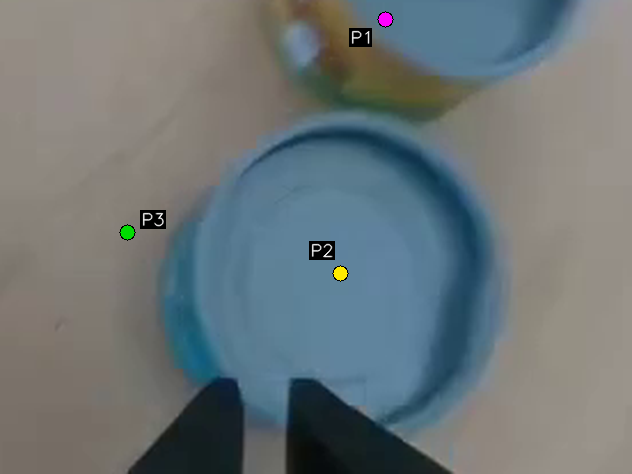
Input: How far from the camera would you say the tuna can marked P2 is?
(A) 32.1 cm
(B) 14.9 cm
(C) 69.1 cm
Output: (B)
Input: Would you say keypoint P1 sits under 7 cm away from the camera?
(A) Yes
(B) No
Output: (B)
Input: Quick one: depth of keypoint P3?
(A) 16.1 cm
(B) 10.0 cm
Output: (A)
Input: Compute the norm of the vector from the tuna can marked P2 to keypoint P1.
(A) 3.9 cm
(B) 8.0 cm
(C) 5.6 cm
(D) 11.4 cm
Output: (C)
